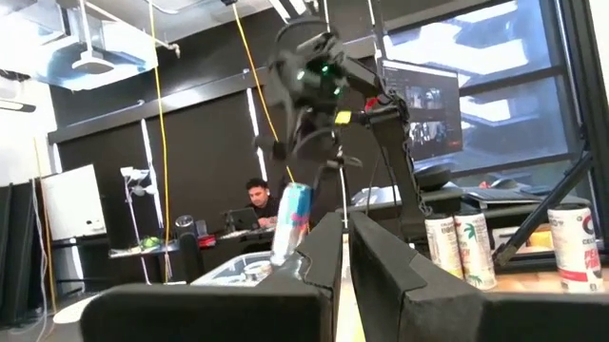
Which one's further back, the surface at (399, 66) or the surface at (432, 60)? Use a full sentence.
Between the surface at (399, 66) and the surface at (432, 60), the one lying at greater depth is the surface at (432, 60).
Distance of the surface at (521, 277) from the lens? Give it in m. Use a full sentence.
The camera is separated from the surface at (521, 277) by 0.66 meters.
Judge whether the surface at (159, 154) lies more than 6 meters away from the camera.
no
Tell me how far into the scene the surface at (25, 168) sits, measured from the camera. Give it in m. Use a full sentence.
The scene depth at the surface at (25, 168) is 3.87 meters.
